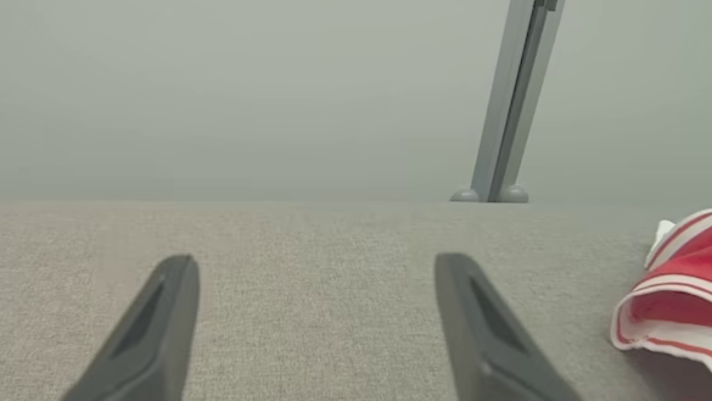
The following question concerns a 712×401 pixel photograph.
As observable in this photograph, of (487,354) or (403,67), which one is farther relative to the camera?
(403,67)

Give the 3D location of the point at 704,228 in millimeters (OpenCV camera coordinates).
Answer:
(184, 15, 323)

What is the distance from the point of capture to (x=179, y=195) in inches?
29.23

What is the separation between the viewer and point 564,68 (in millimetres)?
755

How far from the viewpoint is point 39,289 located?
32.4cm

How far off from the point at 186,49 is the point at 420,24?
264mm

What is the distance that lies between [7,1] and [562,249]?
593mm

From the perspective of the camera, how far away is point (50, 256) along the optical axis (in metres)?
0.359

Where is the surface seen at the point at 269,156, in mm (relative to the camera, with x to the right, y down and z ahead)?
(-107, -53, 737)

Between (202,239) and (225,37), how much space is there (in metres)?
0.348

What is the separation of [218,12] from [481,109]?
332 millimetres

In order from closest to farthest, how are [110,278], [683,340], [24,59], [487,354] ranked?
[487,354], [683,340], [110,278], [24,59]

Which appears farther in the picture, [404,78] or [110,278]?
[404,78]

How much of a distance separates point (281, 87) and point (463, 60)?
0.706ft

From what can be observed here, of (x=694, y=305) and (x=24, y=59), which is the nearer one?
(x=694, y=305)

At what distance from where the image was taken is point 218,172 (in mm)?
738

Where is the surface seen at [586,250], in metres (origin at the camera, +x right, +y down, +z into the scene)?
(0.156, 0.035, 0.414)

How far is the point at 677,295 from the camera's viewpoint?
0.282 metres

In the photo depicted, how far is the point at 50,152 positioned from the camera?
0.694 meters

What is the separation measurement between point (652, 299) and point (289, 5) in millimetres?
502

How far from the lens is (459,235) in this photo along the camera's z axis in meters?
0.422

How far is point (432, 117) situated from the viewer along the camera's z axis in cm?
74.8

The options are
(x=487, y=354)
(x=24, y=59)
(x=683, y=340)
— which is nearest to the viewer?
(x=487, y=354)
